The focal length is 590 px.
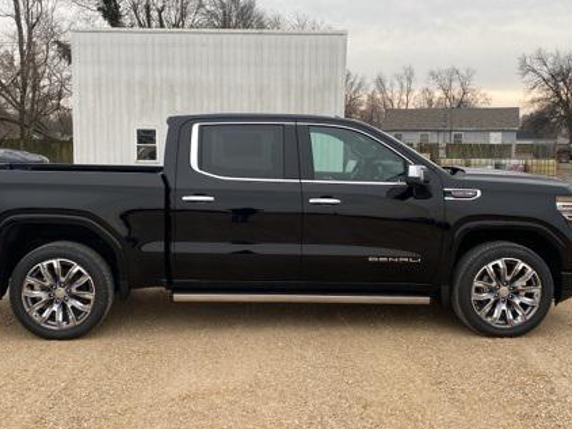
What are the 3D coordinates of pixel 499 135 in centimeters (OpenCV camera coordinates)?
(2544, -949, 7082)

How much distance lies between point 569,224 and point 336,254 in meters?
1.94

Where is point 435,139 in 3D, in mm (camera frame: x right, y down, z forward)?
(18049, -9105, 71356)

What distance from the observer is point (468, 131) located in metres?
71.5

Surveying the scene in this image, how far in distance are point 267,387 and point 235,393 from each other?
0.22m

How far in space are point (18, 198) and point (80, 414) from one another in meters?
1.98

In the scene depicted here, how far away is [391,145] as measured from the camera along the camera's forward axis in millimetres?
4864

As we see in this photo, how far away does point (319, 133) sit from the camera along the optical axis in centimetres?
491

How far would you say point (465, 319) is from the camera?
16.0 ft

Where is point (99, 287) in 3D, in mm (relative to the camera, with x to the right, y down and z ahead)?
(-1491, 579, 4636)

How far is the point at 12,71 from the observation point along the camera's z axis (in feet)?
110

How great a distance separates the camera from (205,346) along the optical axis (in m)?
4.56

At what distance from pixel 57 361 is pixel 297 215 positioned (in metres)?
2.12

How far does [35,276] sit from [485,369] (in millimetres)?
3488

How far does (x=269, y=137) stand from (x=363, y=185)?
88 cm

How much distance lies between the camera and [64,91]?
35.4m

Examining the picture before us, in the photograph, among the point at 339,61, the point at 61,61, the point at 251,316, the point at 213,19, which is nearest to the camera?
the point at 251,316

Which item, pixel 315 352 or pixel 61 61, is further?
pixel 61 61

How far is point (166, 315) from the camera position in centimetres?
539

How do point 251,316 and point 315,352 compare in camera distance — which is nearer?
point 315,352

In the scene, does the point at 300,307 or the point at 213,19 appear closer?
the point at 300,307

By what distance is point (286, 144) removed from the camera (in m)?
4.86

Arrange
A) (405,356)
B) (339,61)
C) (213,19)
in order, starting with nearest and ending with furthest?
(405,356) < (339,61) < (213,19)
